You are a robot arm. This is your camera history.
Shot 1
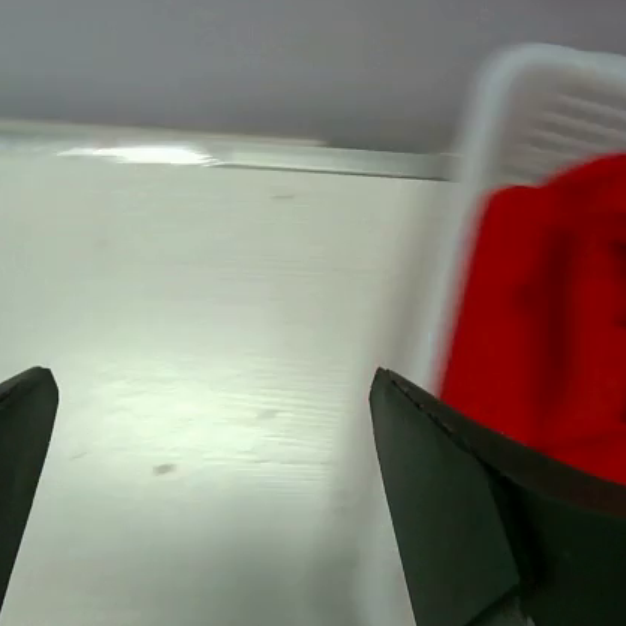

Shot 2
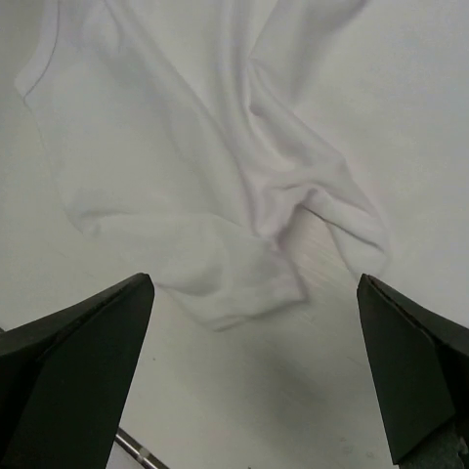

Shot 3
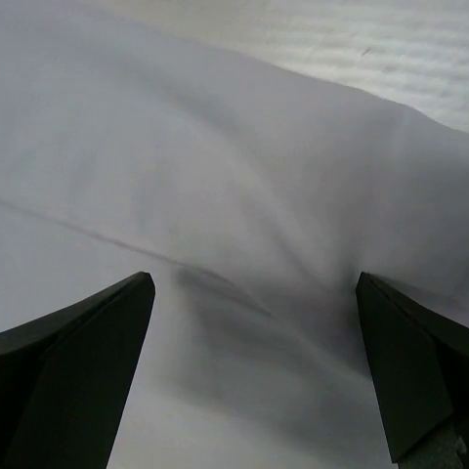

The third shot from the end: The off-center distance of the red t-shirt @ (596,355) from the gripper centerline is 18.8 cm to the right.
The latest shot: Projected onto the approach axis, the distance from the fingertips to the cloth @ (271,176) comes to 3.3 cm.
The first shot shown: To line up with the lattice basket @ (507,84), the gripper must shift right.
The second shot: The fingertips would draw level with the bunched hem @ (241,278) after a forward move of 6.9 cm.
